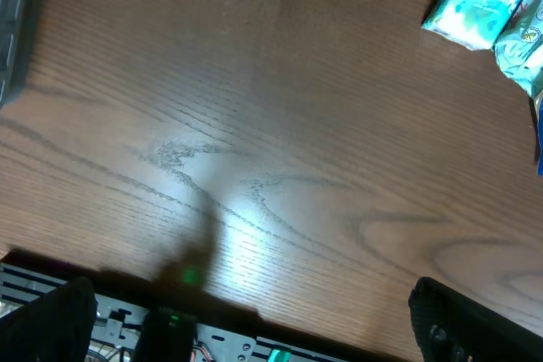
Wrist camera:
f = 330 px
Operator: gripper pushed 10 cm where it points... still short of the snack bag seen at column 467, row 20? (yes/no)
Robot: Yes.
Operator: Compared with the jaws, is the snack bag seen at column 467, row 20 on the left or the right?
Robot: Right!
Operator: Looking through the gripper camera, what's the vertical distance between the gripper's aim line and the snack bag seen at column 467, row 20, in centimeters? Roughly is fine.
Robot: 7 cm up in the tool frame.
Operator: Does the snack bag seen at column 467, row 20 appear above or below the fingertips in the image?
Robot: In the image, the snack bag seen at column 467, row 20 is above the fingertips.
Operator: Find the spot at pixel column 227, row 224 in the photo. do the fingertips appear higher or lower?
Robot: The fingertips are lower in the photo.
